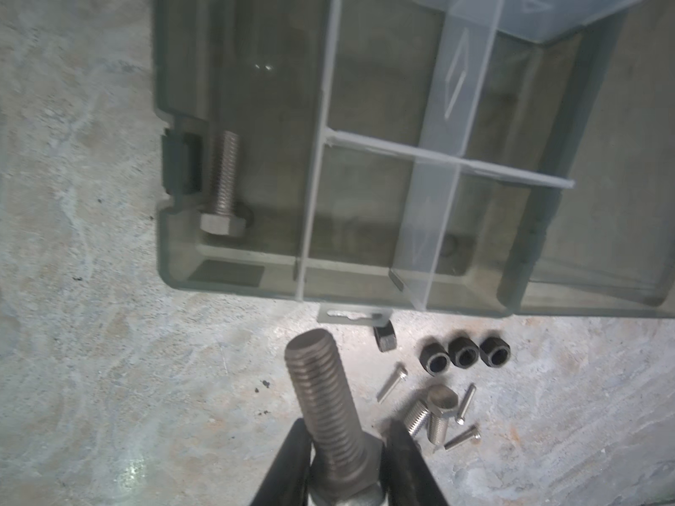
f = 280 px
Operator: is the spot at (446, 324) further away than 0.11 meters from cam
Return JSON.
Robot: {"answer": true}
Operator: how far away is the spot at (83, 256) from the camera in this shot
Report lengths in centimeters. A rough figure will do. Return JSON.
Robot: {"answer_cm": 17}
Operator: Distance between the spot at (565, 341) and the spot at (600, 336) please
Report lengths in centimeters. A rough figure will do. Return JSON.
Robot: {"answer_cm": 4}
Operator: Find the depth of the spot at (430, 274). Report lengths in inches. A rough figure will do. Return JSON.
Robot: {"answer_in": 6}
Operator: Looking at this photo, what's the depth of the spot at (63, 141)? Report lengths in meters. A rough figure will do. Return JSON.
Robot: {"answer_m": 0.16}
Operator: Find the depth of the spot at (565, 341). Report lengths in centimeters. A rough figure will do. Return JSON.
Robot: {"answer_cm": 24}
